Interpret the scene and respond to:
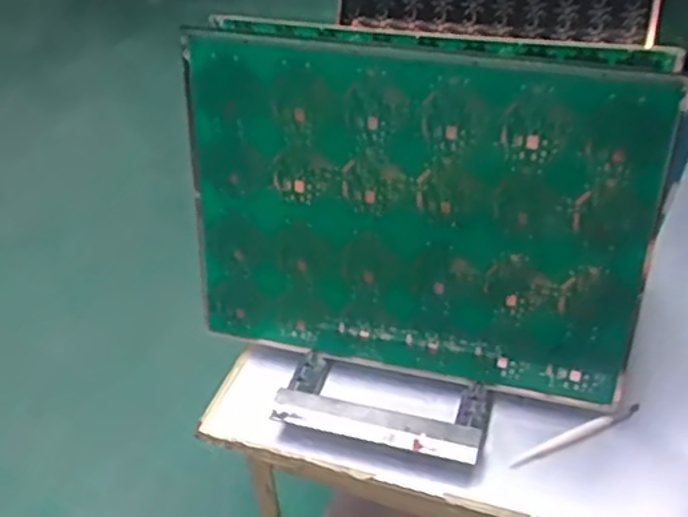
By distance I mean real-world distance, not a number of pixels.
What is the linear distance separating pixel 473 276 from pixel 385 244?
0.085 meters

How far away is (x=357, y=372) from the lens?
31.76 inches

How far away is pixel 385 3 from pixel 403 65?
1.418 feet

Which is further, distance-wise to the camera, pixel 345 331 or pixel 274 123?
pixel 345 331

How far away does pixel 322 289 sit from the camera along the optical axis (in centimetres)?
77.0

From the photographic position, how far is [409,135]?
2.217 feet

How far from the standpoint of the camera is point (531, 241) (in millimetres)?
672

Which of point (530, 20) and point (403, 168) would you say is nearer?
point (403, 168)

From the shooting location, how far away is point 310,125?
0.700 m

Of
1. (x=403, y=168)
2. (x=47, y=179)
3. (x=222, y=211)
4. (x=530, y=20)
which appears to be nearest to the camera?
(x=403, y=168)

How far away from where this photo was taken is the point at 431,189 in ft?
2.249

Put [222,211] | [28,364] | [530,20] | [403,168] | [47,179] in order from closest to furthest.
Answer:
[403,168] → [222,211] → [530,20] → [28,364] → [47,179]

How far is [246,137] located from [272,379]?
263mm

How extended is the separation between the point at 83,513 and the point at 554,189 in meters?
1.013

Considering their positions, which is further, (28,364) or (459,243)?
(28,364)

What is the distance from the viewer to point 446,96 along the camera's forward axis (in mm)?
647

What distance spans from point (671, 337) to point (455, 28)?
489 mm

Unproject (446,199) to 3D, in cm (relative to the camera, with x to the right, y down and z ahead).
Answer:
(8.9, -5.2, 68.3)

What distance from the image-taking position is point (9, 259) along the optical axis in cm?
176.8

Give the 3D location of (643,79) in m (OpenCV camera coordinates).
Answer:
(0.227, -0.136, 0.596)

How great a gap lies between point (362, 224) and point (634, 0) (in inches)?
18.56

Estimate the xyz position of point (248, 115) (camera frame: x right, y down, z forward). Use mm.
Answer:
(-87, -129, 709)

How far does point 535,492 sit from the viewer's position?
718mm
